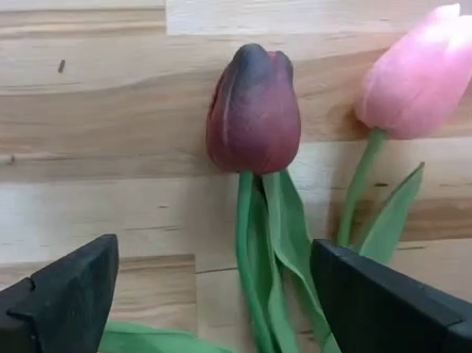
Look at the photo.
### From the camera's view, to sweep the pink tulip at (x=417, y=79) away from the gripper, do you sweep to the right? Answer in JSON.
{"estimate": "yes"}

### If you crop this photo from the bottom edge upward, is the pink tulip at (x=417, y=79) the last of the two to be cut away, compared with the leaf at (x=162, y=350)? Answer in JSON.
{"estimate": "yes"}

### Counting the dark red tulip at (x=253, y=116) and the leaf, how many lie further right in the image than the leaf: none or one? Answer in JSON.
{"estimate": "one"}

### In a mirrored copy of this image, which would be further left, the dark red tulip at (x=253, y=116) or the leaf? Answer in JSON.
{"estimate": "the dark red tulip"}

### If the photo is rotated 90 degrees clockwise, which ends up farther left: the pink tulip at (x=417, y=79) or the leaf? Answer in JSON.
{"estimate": "the leaf"}

